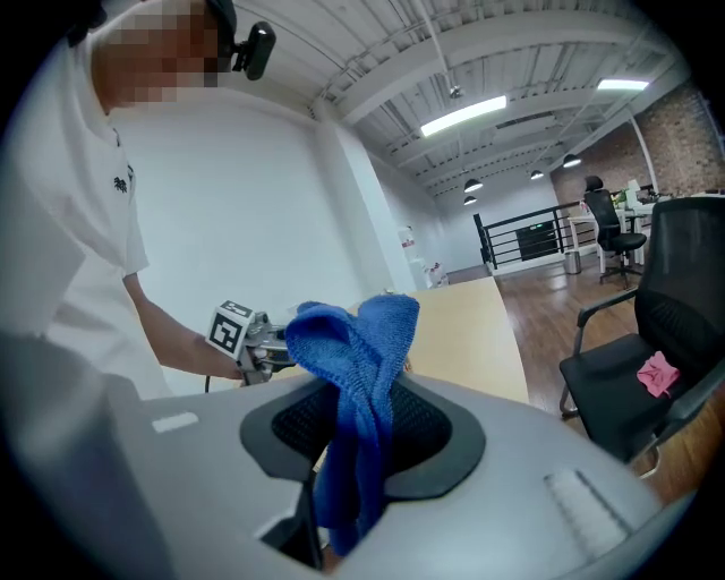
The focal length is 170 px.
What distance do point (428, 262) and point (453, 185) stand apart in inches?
139.10

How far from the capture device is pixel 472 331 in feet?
1.507

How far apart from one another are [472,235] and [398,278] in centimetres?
506.3

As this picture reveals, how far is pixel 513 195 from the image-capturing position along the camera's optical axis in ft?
13.261

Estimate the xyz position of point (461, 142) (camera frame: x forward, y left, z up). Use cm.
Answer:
(260.7, -198.5, 297.1)

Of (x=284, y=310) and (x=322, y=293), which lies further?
(x=322, y=293)

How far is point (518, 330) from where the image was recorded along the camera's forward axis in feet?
4.282

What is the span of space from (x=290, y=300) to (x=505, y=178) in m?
6.811

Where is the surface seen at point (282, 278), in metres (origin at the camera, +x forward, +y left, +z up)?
(0.968, 0.495, 0.051)

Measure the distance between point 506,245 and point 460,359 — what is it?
6.023m

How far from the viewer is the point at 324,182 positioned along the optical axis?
141.3 cm

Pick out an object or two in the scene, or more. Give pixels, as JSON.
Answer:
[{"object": "blue cloth", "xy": [357, 375]}]

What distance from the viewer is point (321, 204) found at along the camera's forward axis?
1.335 m

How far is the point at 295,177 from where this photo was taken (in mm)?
1156

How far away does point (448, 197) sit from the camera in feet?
16.593

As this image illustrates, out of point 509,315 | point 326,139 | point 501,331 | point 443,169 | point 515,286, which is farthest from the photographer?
point 443,169

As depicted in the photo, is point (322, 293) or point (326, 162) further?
point (326, 162)

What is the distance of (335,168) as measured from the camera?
1.403 metres
